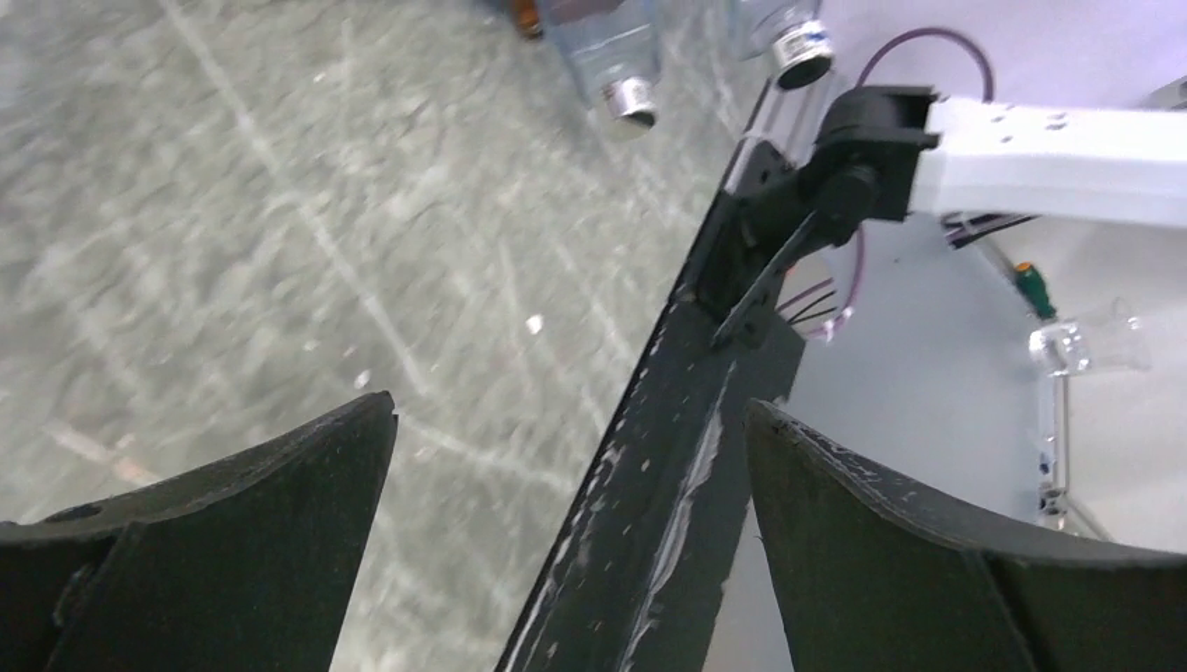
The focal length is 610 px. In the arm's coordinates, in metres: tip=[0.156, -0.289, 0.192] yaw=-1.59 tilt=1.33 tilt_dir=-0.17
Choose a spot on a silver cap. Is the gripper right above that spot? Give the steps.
Silver cap: pixel (629, 108)
Spot straight below the gripper: (382, 497)
Error right in the picture ≈ 0.083 m
Error up in the picture ≈ 0.211 m
Picture right, in the arm's axes = (cos(yaw), sin(yaw)) = (cos(-1.59), sin(-1.59)) = (-0.019, -1.000)
Picture up, in the arm's axes = (-sin(yaw), cos(yaw)) = (1.000, -0.019)
Move = error right · picture right + error up · picture up = 0.083 · (-0.019, -1.000) + 0.211 · (1.000, -0.019) = (0.209, -0.087) m
Target = tip + move = (0.156, -0.289) + (0.209, -0.087) = (0.365, -0.376) m
Distance to move = √(0.209² + (-0.087)²) = 0.226 m
Lined up (within 0.02 m)? 0.226 ≥ 0.02, so no
